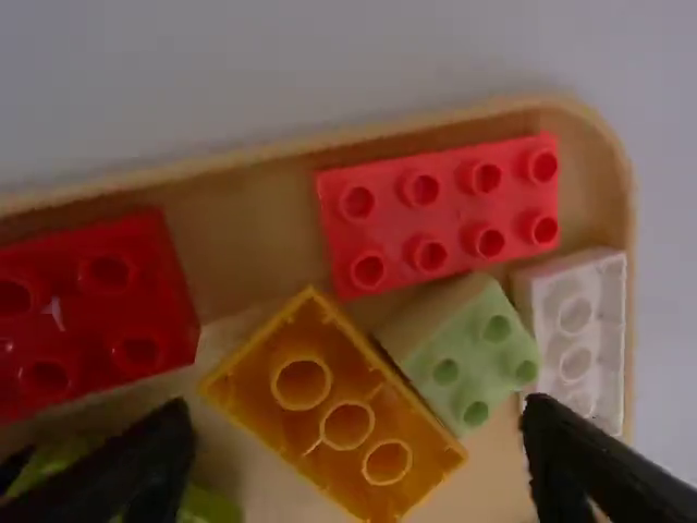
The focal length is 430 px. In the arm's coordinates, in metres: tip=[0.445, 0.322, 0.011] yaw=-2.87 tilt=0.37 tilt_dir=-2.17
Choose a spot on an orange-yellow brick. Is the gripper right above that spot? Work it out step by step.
Orange-yellow brick: pixel (337, 410)
Where the gripper would land: (354, 409)
Offset right in the picture ≈ -0.003 m
Offset up in the picture ≈ -0.001 m
Picture right, in the arm's axes = (cos(yaw), sin(yaw)) = (cos(-2.87), sin(-2.87)) = (-0.963, -0.268)
Picture up, in the arm's axes = (-sin(yaw), cos(yaw)) = (0.268, -0.963)
Move = offset right * picture right + offset up * picture up = -0.003 * (-0.963, -0.268) + (-0.001) * (0.268, -0.963) = (0.003, 0.002) m
Goal = tip + move = (0.445, 0.322) + (0.003, 0.002) = (0.448, 0.324) m
Length of the move = sqrt(0.003^2 + 0.002^2) = 0.004 m
Lined up (within 0.02 m)? 0.004 < 0.02, so yes
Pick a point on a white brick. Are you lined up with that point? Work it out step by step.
White brick: pixel (574, 328)
Where the gripper would land: (354, 409)
Offset right in the picture ≈ 0.070 m
Offset up in the picture ≈ 0.009 m
Picture right, in the arm's axes = (cos(yaw), sin(yaw)) = (cos(-2.87), sin(-2.87)) = (-0.963, -0.268)
Picture up, in the arm's axes = (-sin(yaw), cos(yaw)) = (0.268, -0.963)
Move = offset right * picture right + offset up * picture up = 0.070 * (-0.963, -0.268) + 0.009 * (0.268, -0.963) = (-0.065, -0.027) m
Goal = tip + move = (0.445, 0.322) + (-0.065, -0.027) = (0.380, 0.295) m
Length of the move = sqrt((-0.065)^2 + (-0.027)^2) = 0.070 m
Lined up (within 0.02 m)? 0.070 >= 0.02, so no
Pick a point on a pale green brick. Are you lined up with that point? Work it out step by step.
Pale green brick: pixel (480, 354)
Where the gripper would land: (354, 409)
Offset right in the picture ≈ 0.035 m
Offset up in the picture ≈ 0.008 m
Picture right, in the arm's axes = (cos(yaw), sin(yaw)) = (cos(-2.87), sin(-2.87)) = (-0.963, -0.268)
Picture up, in the arm's axes = (-sin(yaw), cos(yaw)) = (0.268, -0.963)
Move = offset right * picture right + offset up * picture up = 0.035 * (-0.963, -0.268) + 0.008 * (0.268, -0.963) = (-0.032, -0.017) m
Goal = tip + move = (0.445, 0.322) + (-0.032, -0.017) = (0.413, 0.305) m
Length of the move = sqrt((-0.032)^2 + (-0.017)^2) = 0.036 m
Lined up (within 0.02 m)? 0.036 >= 0.02, so no
